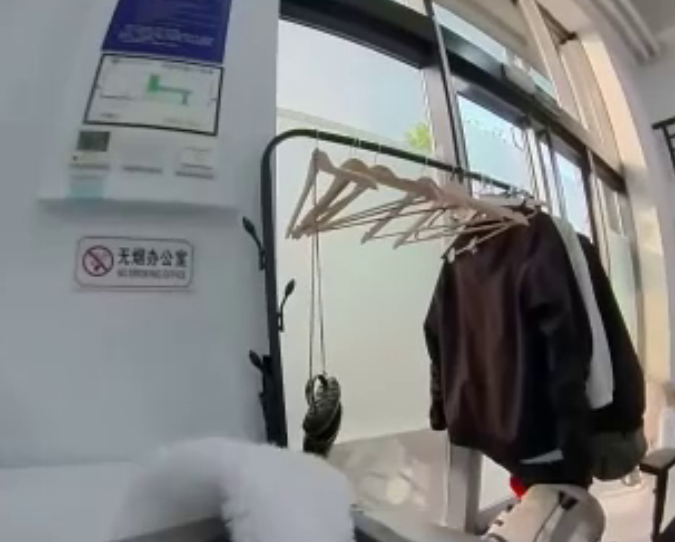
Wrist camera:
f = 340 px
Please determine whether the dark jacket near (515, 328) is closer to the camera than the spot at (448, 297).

yep

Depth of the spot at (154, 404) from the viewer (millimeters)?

595 mm

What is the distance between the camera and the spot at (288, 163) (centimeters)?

84.6 cm

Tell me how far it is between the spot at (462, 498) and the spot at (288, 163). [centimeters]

145.6 cm

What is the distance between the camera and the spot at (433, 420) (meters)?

1.141 m

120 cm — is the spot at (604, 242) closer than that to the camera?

nope

